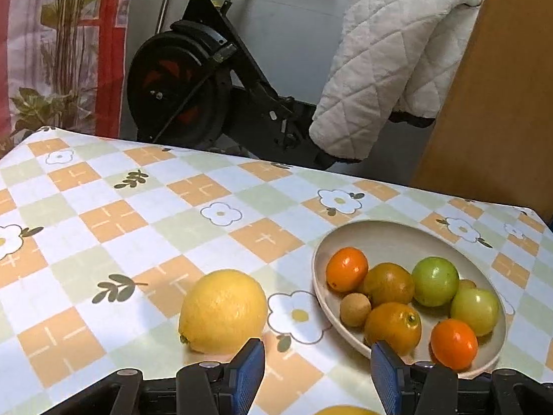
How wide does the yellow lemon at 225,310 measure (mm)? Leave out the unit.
57
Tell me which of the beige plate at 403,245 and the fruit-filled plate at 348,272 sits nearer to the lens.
fruit-filled plate
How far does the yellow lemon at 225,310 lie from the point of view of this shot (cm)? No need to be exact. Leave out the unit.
23
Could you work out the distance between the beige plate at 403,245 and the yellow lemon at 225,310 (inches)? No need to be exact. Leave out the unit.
9
